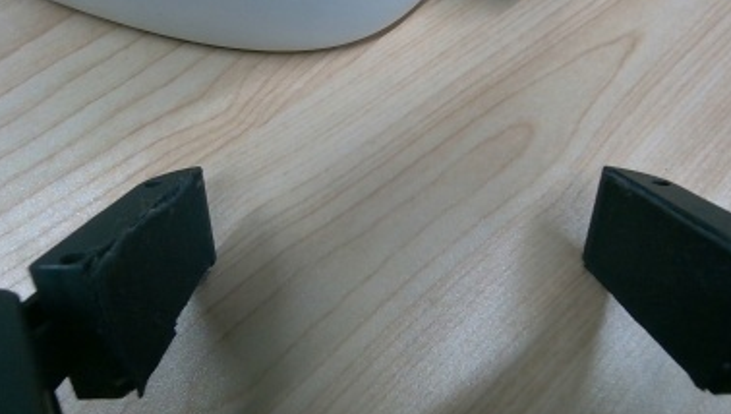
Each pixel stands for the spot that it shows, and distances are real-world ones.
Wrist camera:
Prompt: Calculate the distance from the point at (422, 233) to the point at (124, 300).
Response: 6.3 cm

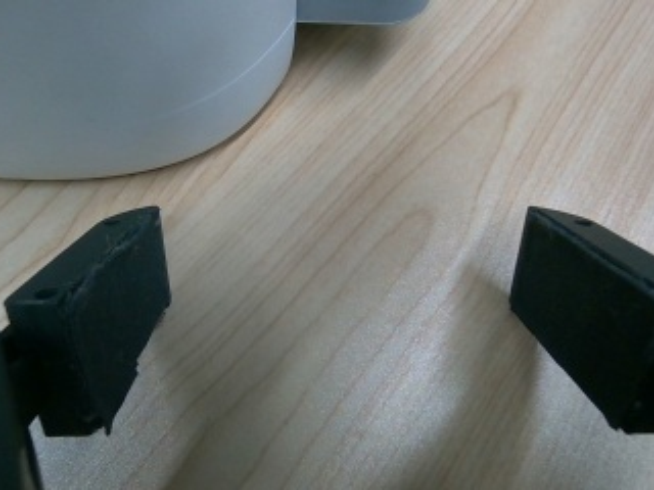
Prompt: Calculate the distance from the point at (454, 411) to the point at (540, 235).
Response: 4.0 cm

